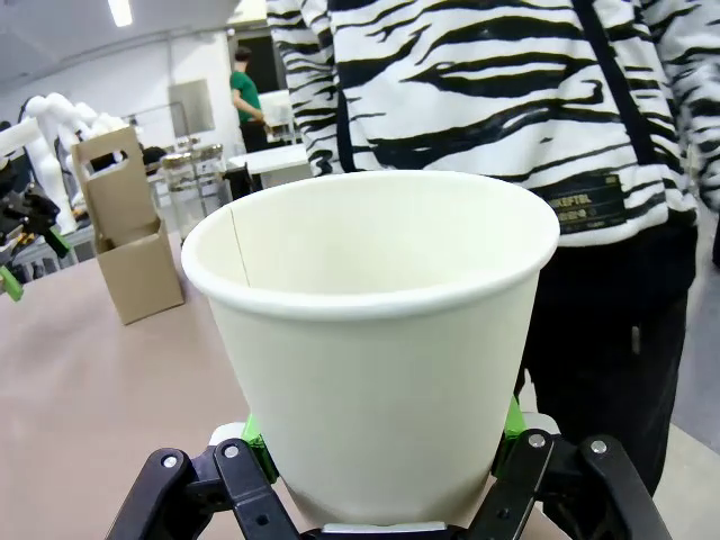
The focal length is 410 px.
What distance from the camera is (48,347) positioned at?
40.3cm

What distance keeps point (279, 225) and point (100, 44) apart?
6.29 meters

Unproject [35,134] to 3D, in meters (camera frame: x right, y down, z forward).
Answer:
(-1.585, -0.706, 1.445)

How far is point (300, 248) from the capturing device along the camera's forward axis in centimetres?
12.7

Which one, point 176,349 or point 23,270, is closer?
point 176,349

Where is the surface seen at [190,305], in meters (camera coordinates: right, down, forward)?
(-0.201, 0.031, 0.456)

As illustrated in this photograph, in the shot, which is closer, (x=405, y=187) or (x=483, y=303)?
(x=483, y=303)

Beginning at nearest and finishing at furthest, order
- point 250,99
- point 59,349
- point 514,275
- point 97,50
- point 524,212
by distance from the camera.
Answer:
1. point 514,275
2. point 524,212
3. point 59,349
4. point 250,99
5. point 97,50

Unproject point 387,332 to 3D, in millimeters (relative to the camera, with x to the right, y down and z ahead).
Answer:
(4, 8, 62)

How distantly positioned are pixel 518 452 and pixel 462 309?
0.166 feet

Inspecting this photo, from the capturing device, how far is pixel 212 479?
0.09 metres

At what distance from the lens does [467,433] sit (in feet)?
0.27

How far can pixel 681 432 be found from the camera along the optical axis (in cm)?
104.2

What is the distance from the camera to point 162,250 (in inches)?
16.95

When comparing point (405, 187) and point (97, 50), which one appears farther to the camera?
point (97, 50)

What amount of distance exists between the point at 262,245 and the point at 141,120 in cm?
612.2

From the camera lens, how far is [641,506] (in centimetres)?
6.1

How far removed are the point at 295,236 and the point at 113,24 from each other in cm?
580.4

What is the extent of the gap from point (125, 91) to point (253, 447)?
20.564 feet

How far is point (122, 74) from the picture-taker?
458.8 cm

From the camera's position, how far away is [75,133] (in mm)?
1771

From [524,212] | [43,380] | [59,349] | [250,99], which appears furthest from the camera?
[250,99]

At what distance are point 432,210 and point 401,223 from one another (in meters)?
0.01
